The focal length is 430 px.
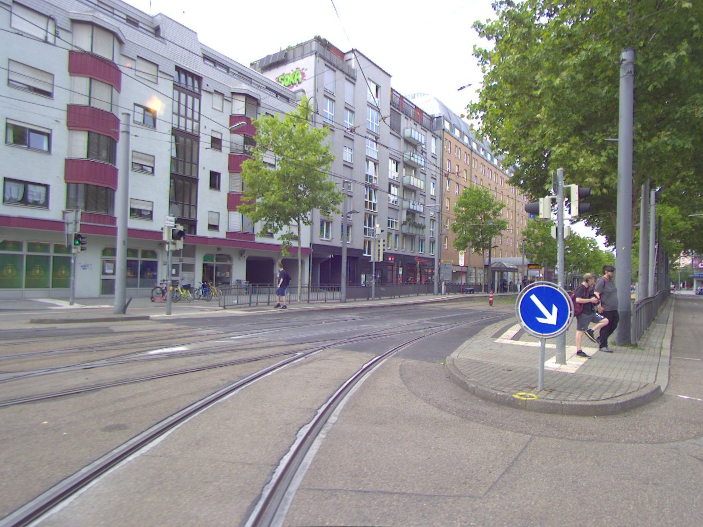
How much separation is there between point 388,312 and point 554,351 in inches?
397

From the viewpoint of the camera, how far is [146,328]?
35.4 feet

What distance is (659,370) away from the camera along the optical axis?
7.26 m

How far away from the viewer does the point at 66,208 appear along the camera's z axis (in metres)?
22.8

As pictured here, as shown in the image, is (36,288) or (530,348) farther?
(36,288)

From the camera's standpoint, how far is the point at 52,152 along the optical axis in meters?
22.3

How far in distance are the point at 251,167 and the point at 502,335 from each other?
14.3 meters

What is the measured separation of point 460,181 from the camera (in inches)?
2732

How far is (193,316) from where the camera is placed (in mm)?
13790

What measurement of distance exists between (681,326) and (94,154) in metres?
30.6

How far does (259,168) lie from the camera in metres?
19.5

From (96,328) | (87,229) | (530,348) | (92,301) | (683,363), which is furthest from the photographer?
(87,229)

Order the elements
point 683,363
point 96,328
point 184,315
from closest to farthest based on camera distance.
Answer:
point 683,363 < point 96,328 < point 184,315

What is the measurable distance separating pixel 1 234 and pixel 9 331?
14630mm

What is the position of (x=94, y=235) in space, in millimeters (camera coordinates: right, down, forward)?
(-14438, -1529, 24115)

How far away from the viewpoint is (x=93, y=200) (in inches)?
1032

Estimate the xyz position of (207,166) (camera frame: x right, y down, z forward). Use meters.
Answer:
(-10.11, -6.52, 30.15)

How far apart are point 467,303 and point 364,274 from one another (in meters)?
21.3

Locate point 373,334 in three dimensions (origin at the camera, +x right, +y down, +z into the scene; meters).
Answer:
(0.56, 1.75, 11.06)

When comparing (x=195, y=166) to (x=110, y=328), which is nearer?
(x=110, y=328)

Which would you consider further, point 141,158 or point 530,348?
point 141,158

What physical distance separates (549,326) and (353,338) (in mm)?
5523

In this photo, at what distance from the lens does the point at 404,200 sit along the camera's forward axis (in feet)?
173
